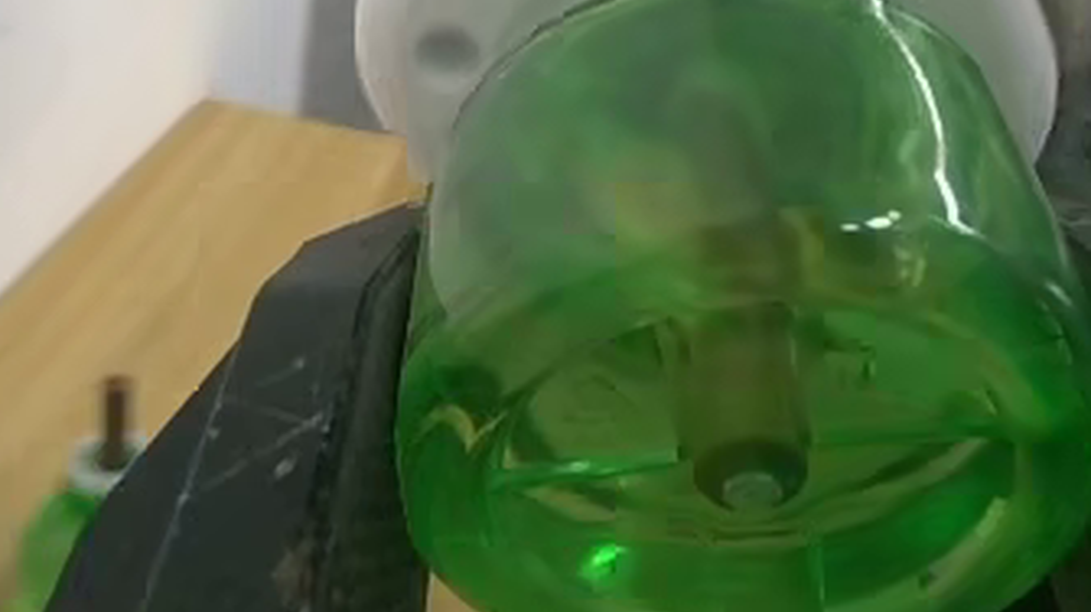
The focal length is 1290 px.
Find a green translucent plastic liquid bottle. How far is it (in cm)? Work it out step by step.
Pixel: (757, 405)
Endpoints: (411, 323), (1089, 323)
Span in the image = 1089 - 411 = 678 px
Actual span ≈ 3.8 cm
Depth = focal length * actual span / span in the image = 1290 * 3.8 / 678 = 7.2 cm
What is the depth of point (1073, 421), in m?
0.071
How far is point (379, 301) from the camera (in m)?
0.081
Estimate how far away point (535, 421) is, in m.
0.071
